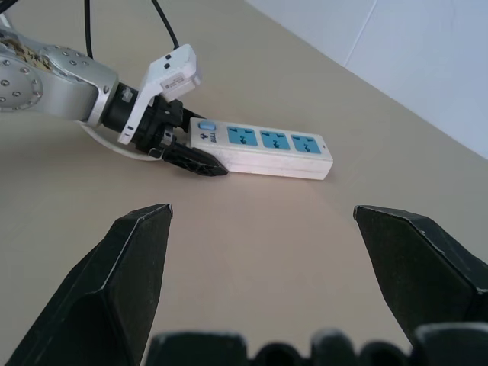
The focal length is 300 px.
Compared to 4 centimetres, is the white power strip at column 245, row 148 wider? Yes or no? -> yes
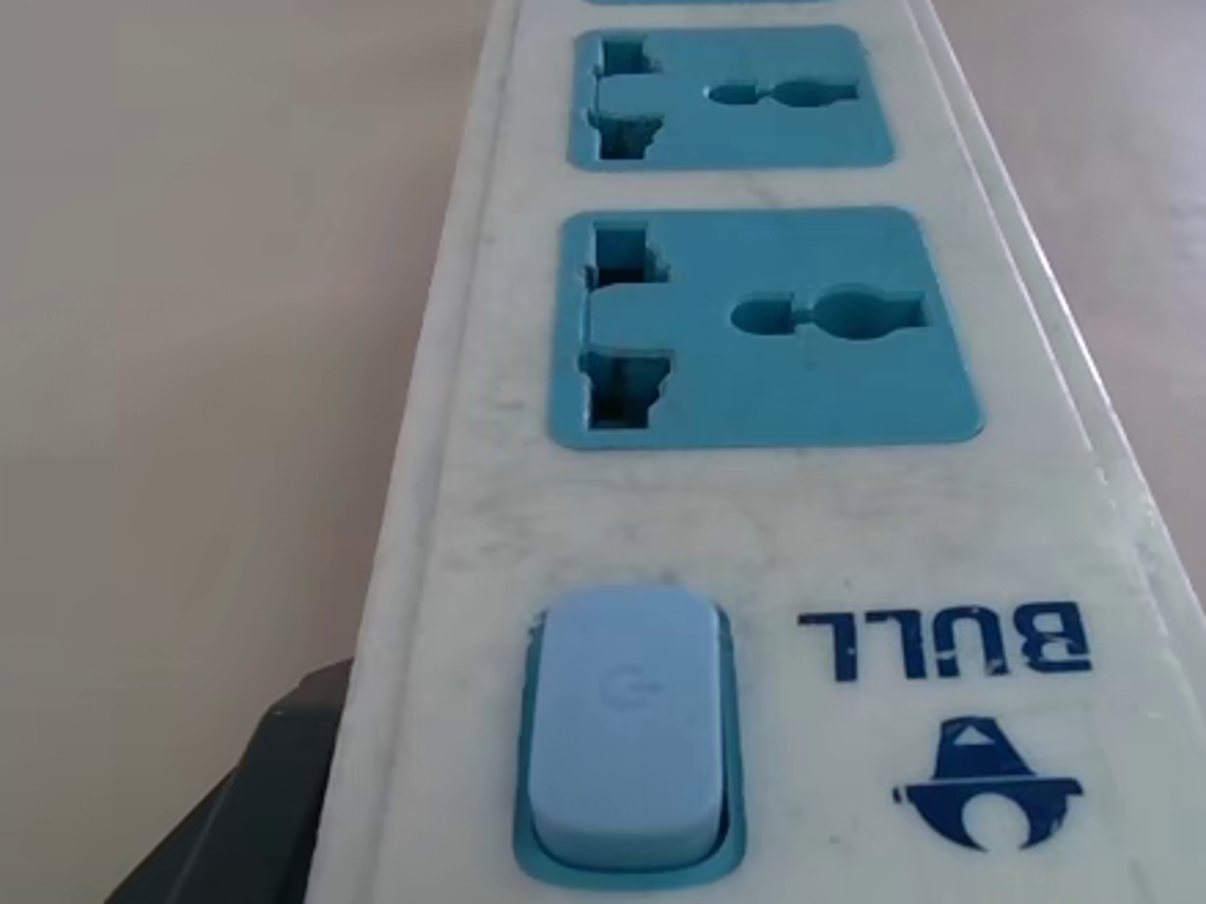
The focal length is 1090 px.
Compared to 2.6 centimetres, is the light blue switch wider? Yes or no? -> no
